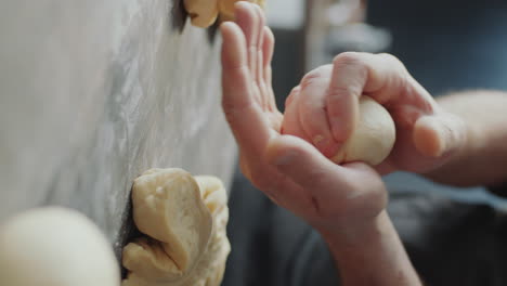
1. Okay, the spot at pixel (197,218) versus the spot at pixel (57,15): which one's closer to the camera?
spot at pixel (57,15)
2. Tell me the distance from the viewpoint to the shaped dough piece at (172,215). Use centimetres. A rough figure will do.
66
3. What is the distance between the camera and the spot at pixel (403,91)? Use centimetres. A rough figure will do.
75
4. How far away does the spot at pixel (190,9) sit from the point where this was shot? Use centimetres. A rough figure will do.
78
